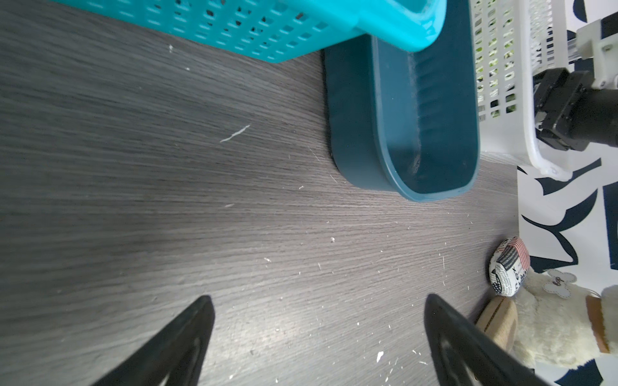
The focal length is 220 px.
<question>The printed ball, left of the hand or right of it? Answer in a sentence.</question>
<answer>In this image, the printed ball sits on the gripper's right.</answer>
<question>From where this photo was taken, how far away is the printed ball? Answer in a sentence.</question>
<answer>Measured from the camera, the printed ball is 37.5 cm away.</answer>
